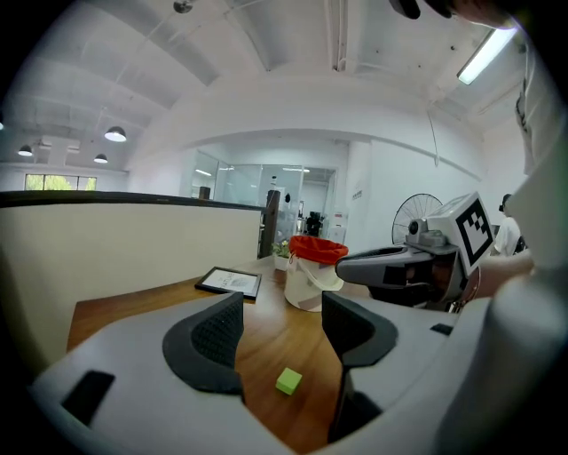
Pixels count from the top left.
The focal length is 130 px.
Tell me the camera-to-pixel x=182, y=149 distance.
2.35 meters

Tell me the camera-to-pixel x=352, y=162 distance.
2.59 meters

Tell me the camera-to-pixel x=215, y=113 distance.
1.89 meters

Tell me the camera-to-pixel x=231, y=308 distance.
0.07 meters

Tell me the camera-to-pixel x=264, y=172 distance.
3.82 meters

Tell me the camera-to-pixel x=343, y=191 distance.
3.25 meters

